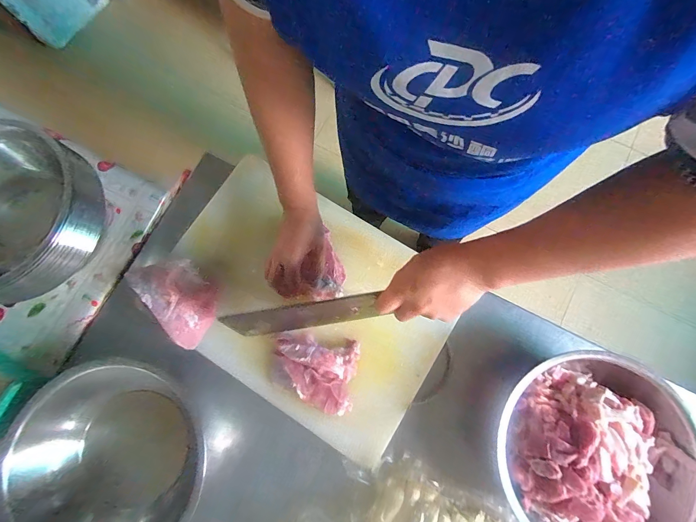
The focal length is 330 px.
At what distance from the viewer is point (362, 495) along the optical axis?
1.506ft

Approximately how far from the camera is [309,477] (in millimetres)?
476

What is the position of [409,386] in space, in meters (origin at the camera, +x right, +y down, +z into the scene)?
(0.092, 0.188, 0.492)

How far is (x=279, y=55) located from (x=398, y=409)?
1.568 feet

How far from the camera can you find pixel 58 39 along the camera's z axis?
4.784 ft

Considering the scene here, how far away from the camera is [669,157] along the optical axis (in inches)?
9.36

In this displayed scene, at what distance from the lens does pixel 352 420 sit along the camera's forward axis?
48.6 centimetres

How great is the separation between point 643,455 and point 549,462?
133 mm

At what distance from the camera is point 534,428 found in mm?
427

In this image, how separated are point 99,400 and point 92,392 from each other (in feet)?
0.060

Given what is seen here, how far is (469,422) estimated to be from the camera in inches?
20.04

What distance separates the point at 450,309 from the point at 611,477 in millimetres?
299

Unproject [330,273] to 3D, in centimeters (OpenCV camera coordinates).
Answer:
(-2.6, 1.9, 49.9)

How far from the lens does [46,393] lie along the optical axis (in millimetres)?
443

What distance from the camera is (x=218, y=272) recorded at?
520 millimetres

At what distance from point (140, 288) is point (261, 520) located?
1.230 feet

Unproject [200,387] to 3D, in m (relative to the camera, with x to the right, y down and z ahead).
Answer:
(-0.228, 0.195, 0.503)

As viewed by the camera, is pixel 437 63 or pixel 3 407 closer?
pixel 437 63

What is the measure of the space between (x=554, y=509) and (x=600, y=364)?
0.703ft

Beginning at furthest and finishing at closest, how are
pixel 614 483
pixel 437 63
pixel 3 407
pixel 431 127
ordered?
pixel 3 407 > pixel 614 483 > pixel 431 127 > pixel 437 63

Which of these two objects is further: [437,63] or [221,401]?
[221,401]

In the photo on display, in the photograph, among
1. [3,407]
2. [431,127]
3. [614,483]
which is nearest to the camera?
[431,127]

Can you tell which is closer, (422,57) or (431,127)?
(422,57)
